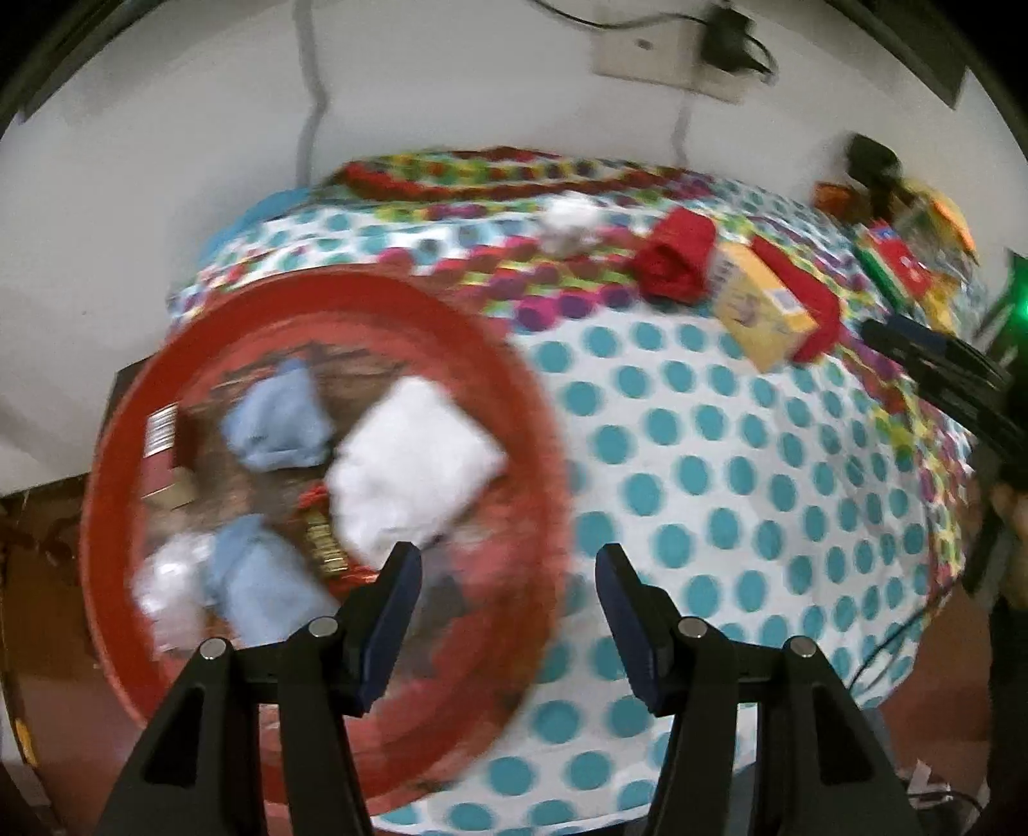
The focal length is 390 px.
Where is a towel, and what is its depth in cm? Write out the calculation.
Pixel: (416, 460)
Opposite edges: (354, 427), (450, 523)
Apparent size = √((450 - 354)² + (523 - 427)²) = 136 px
Actual size ≈ 6.3 cm
Depth = focal length × actual size / apparent size = 390 × 6.3 / 136 = 18.1 cm
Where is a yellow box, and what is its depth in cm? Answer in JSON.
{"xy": [755, 306], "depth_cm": 21.6}
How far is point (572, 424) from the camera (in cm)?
22.1
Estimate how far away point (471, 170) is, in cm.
32.2
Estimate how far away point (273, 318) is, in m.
0.248
